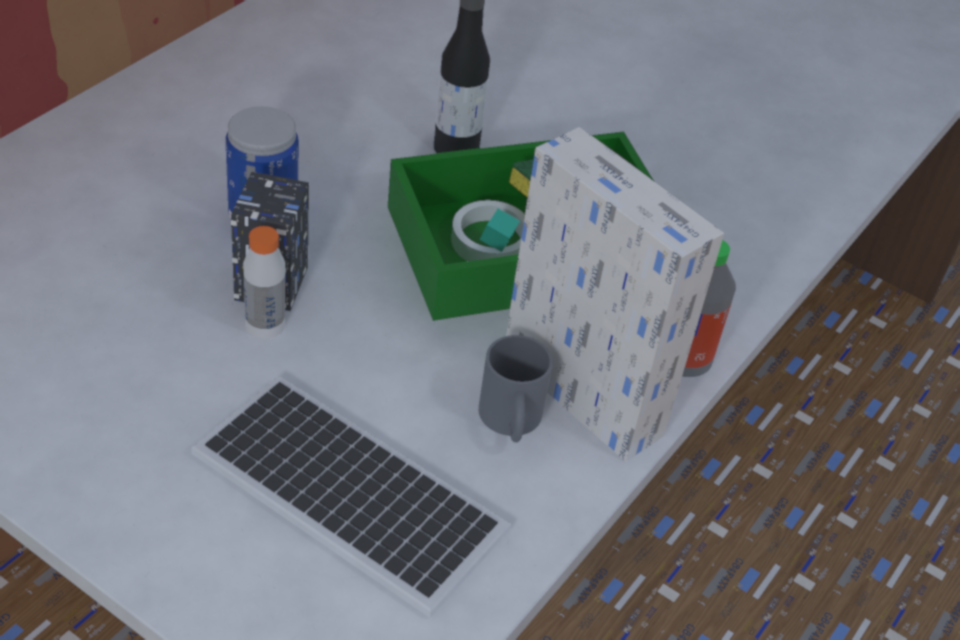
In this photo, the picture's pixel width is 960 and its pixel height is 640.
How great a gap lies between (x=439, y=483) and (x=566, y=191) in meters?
0.316

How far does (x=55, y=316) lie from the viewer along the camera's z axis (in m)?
1.505

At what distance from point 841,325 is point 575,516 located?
1484mm

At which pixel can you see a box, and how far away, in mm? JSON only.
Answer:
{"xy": [610, 288], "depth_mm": 1332}

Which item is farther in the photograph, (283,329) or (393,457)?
(283,329)

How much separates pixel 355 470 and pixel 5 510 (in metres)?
0.335

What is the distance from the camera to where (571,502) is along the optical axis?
1394 millimetres

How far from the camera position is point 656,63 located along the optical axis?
196.6cm

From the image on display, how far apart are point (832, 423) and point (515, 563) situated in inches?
52.92

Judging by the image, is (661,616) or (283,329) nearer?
(283,329)

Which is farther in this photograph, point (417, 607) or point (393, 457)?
point (393, 457)

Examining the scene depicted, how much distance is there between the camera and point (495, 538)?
1337mm

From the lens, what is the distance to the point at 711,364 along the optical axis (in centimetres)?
154.2

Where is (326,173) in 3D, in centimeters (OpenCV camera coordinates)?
(-19.1, -18.2, 172.2)

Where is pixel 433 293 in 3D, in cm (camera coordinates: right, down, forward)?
(-5.2, -2.9, 153.6)

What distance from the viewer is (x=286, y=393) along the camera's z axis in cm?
143.8

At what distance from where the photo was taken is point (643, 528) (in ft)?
7.609

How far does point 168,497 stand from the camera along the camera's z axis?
1.350 metres
